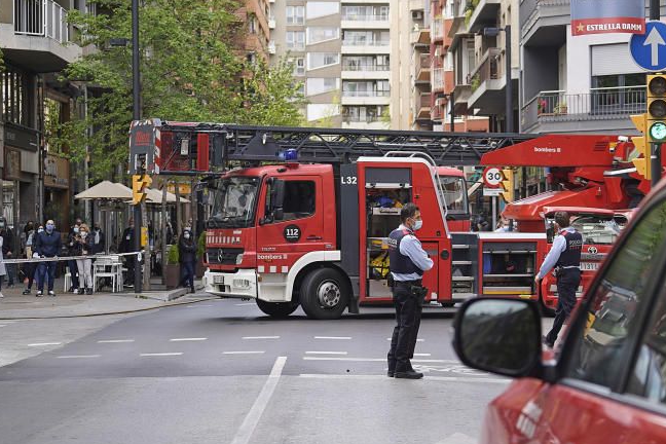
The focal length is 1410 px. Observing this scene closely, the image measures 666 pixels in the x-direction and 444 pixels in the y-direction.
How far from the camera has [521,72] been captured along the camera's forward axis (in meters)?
47.2

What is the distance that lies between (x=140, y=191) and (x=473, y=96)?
27.8 meters

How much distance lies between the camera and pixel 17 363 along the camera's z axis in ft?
58.5

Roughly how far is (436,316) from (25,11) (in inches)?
774

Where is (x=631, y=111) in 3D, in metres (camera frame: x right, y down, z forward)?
(8.37, -3.10, 39.31)

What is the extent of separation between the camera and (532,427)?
142 inches

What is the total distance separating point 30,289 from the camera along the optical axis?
35.7 meters

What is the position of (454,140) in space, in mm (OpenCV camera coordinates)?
(2685, -1802, 31086)

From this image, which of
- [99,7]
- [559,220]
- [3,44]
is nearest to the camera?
[559,220]

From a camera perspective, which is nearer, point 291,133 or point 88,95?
point 291,133

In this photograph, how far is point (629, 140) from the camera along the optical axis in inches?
1093

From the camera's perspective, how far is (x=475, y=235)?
25915 mm

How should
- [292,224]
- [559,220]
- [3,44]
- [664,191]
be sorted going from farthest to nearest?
[3,44], [292,224], [559,220], [664,191]

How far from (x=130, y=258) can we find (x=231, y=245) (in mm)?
13518

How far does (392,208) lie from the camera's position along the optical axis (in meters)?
25.9

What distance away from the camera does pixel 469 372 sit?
15.9 meters

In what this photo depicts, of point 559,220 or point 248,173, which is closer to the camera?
point 559,220

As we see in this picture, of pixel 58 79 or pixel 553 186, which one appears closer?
pixel 553 186

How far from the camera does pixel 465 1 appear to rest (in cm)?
6546

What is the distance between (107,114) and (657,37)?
105ft

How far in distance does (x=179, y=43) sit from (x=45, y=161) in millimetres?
6043

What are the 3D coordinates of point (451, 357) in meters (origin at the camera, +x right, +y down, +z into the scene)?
(1.52, 1.73, 18.06)

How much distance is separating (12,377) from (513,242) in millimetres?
12400
